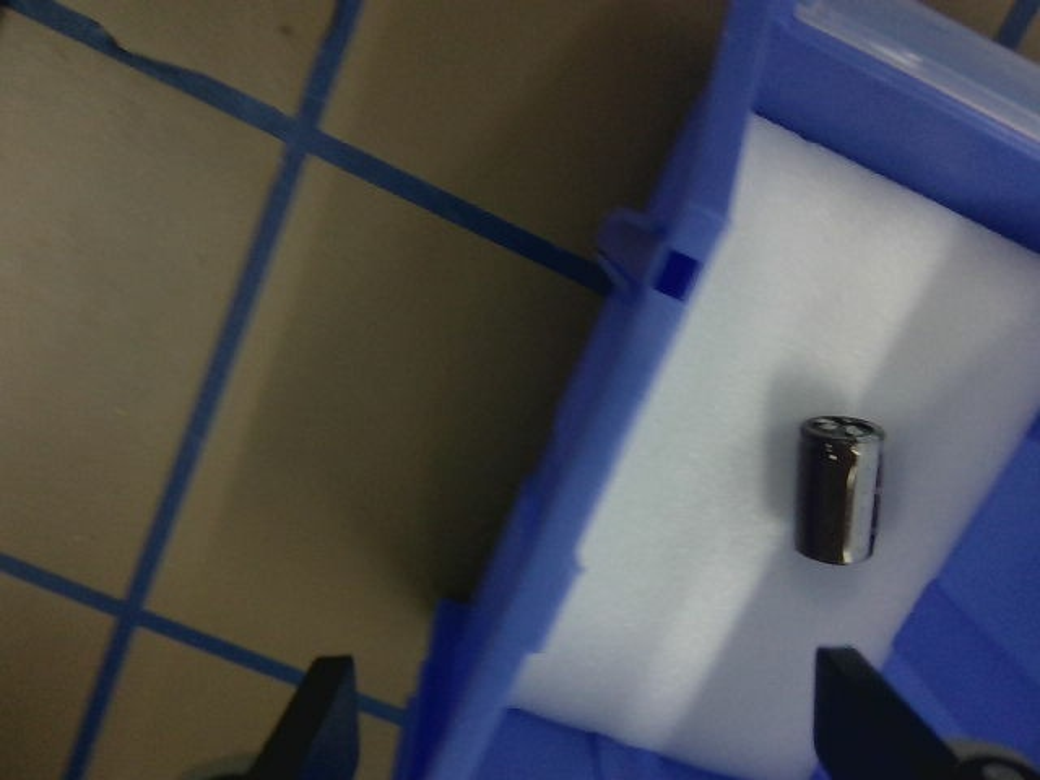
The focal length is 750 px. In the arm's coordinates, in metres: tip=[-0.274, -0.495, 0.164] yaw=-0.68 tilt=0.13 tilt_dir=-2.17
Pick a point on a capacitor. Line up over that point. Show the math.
Capacitor: pixel (839, 447)
Spot straight below the gripper: (566, 571)
Gap right in the image ~ 0.119 m
Gap up in the image ~ 0.000 m
Image right, in the arm's axes = (cos(yaw), sin(yaw)) = (cos(-0.68), sin(-0.68)) = (0.778, -0.629)
Image up, in the arm's axes = (-sin(yaw), cos(yaw)) = (0.629, 0.778)
Move = gap right * image right + gap up * image up = 0.119 * (0.778, -0.629) + 0.000 * (0.629, 0.778) = (0.093, -0.075) m
Target = tip + move = (-0.274, -0.495) + (0.093, -0.075) = (-0.181, -0.570) m
Length of the move = sqrt(0.093**2 + (-0.075)**2) = 0.119 m
Lined up before the move (within 0.02 m)? 0.119 >= 0.02, so no
